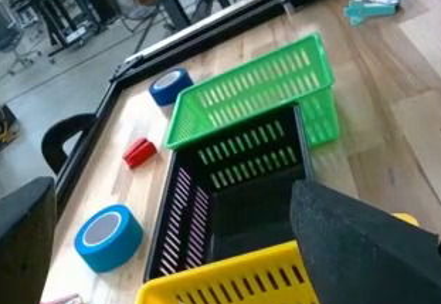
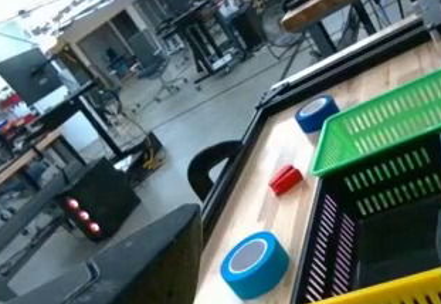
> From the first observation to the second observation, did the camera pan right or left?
left
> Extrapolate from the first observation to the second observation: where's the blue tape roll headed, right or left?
right
